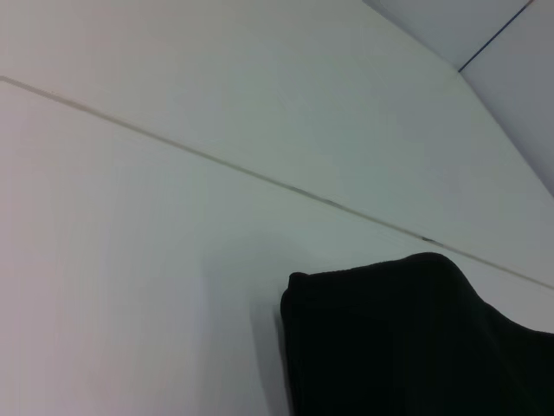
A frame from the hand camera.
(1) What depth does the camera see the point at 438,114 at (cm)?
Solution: 69.2 cm
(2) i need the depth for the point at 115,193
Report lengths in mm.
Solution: 237 mm
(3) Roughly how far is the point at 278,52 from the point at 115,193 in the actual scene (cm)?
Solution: 29.1 cm
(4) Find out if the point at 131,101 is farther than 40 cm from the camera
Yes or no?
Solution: no
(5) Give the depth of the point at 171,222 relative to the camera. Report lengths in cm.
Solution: 24.7 cm
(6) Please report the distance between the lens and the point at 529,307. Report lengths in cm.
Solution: 45.3 cm
